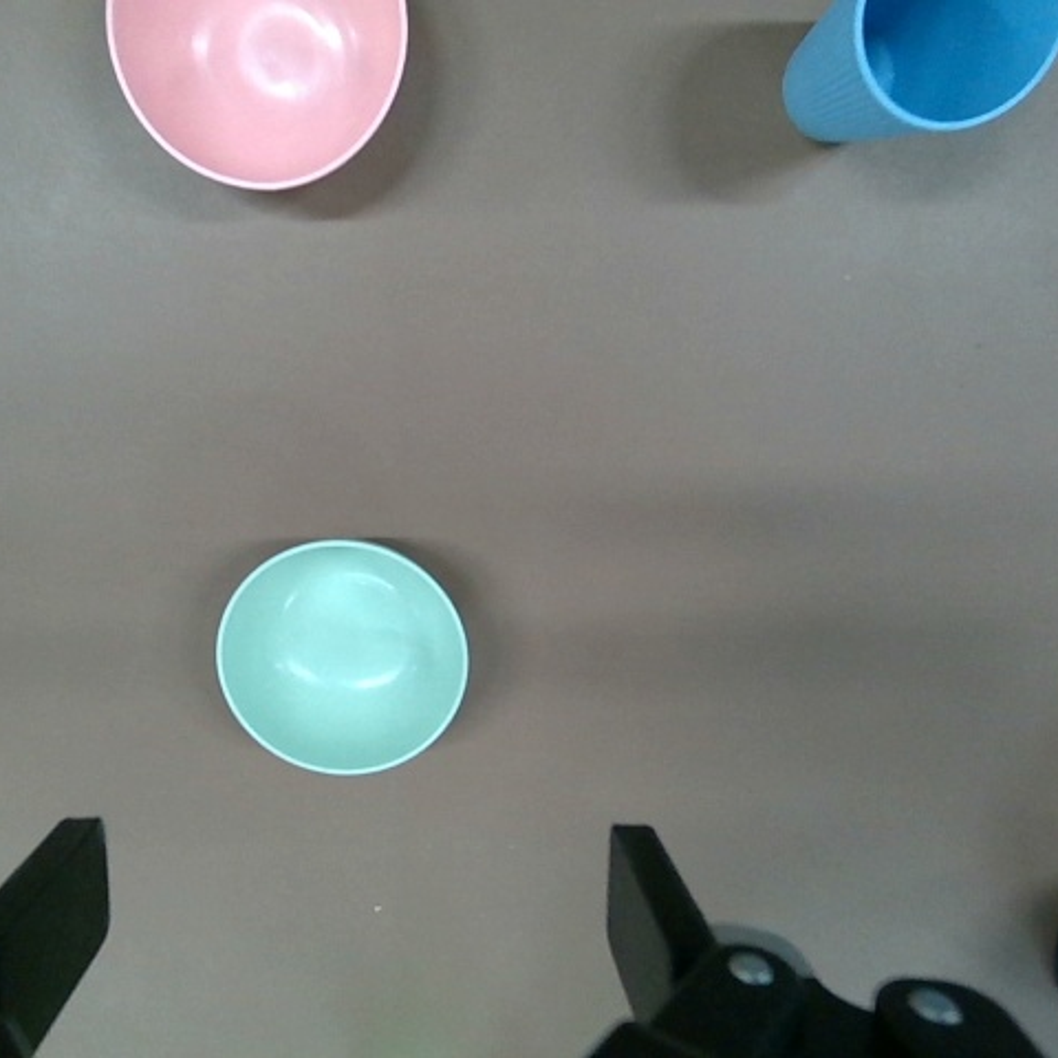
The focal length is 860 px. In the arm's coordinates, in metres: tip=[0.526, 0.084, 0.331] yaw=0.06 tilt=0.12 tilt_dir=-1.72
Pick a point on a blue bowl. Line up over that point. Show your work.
Blue bowl: at (340, 644)
Where the gripper would land: (411, 504)
Gap right in the image ≈ -0.043 m
Gap up in the image ≈ -0.084 m
Image right, in the arm's axes = (cos(yaw), sin(yaw)) = (cos(0.06), sin(0.06)) = (0.998, 0.060)
Image up, in the arm's axes = (-sin(yaw), cos(yaw)) = (-0.060, 0.998)
Move = gap right × image right + gap up × image up = -0.043 × (0.998, 0.060) + (-0.084) × (-0.060, 0.998) = (-0.038, -0.086) m
Target = tip + move = (0.526, 0.084) + (-0.038, -0.086) = (0.488, -0.002) m
Length of the move = √((-0.038)² + (-0.086)²) = 0.094 m
Lined up before the move (within 0.02 m)? 0.094 ≥ 0.02, so no
